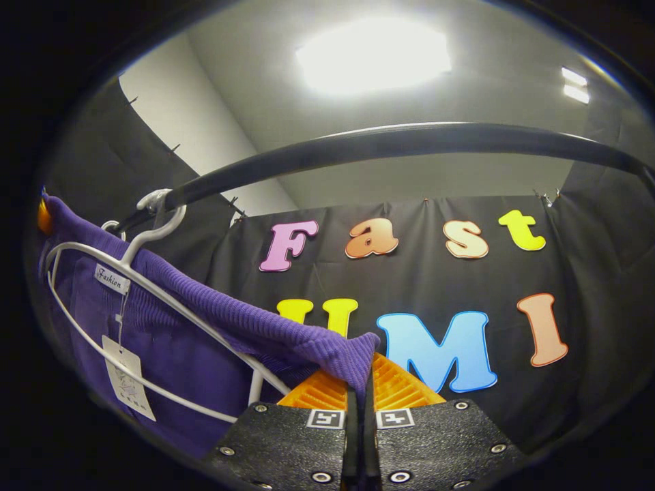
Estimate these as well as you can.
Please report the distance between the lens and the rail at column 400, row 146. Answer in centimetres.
~8.7 cm
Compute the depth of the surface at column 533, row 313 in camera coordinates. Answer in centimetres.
~39.5 cm
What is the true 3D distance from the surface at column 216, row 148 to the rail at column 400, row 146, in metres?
~2.536 m
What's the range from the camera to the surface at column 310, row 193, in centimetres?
~272.1 cm
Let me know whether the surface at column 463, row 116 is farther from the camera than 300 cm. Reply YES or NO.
NO
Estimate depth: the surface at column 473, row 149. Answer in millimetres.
~77 mm
